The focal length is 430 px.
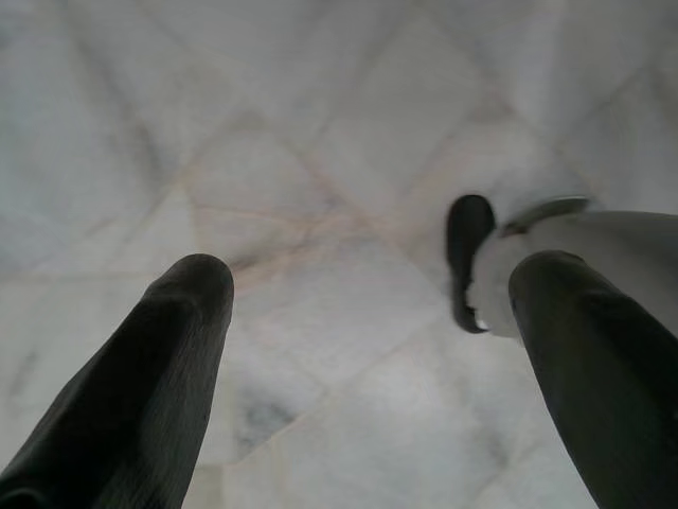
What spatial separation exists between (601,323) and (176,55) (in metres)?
0.636

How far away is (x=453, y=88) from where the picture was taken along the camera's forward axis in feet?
1.829

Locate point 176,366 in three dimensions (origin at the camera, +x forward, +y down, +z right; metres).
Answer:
(0.066, 0.017, -0.025)

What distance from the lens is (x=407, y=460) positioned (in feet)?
2.034

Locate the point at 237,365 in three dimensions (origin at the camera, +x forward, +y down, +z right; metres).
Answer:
(0.615, 0.158, -0.146)

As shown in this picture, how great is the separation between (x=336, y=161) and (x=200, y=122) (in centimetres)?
19.3

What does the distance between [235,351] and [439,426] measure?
310 millimetres

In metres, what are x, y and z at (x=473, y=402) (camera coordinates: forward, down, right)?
(0.608, 0.210, 0.188)

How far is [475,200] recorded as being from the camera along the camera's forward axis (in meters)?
0.561

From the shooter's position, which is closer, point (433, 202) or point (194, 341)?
point (194, 341)

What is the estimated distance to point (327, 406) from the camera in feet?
2.028

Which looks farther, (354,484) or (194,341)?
(354,484)

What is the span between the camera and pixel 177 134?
0.588 m

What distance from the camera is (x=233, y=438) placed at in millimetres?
626

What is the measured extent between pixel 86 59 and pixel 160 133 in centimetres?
14.1

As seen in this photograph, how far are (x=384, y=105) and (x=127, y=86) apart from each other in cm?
35.0

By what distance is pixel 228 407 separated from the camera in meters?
0.621

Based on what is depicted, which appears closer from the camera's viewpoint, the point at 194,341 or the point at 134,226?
the point at 194,341

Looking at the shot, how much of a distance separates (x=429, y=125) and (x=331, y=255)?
0.216 metres

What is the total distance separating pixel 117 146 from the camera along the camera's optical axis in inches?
23.36

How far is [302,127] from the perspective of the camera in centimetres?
57.4
